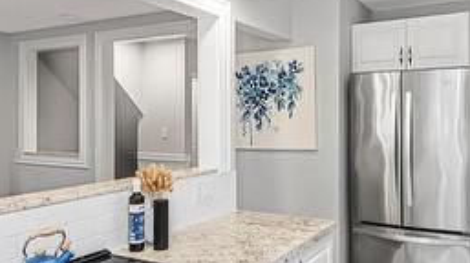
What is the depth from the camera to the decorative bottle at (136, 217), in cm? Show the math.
Opposite edges: (136, 190), (136, 252)
True size parallel to the image plane ≈ 24.9 cm
Apparent size = 252 − 190 = 62 px
Focal length ≈ 410 px
Distance = focal length × true size / apparent size = 410 × 24.9 / 62 = 164.7 cm
